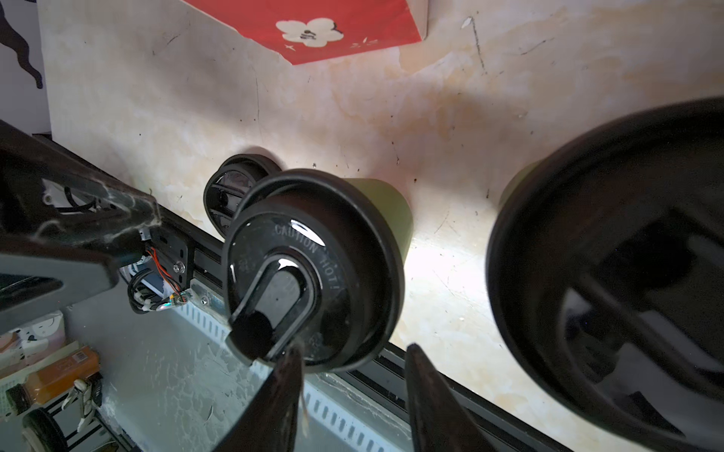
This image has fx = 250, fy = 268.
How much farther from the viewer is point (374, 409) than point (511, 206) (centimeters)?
16.7 centimetres farther.
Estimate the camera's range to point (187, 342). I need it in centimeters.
36.1 centimetres from the camera.
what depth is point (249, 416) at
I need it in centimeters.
Roughly 6.4 centimetres.
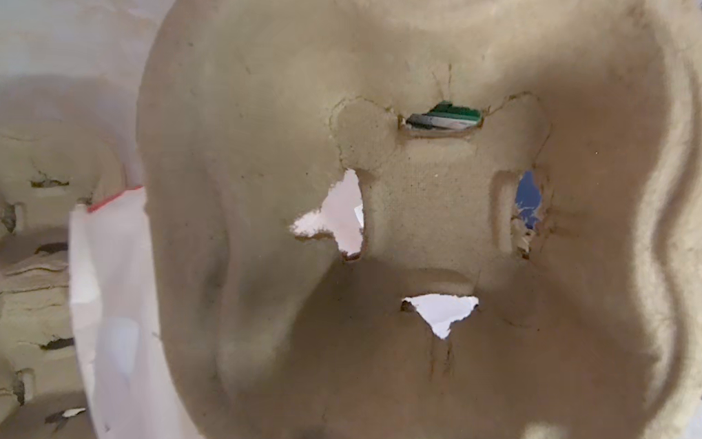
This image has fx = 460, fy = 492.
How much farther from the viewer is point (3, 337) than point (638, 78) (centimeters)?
26.3 centimetres farther.
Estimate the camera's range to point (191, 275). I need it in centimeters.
9.5 centimetres from the camera.
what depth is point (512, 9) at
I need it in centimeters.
Roughly 8.5 centimetres.
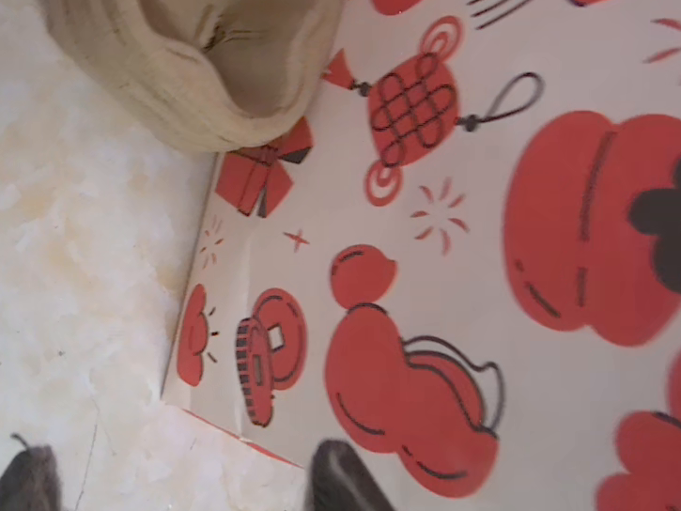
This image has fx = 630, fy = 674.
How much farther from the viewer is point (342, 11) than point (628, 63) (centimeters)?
8.0 centimetres farther.
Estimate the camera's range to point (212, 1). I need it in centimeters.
25.8 centimetres from the camera.
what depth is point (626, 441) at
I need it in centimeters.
Roughly 17.6 centimetres.
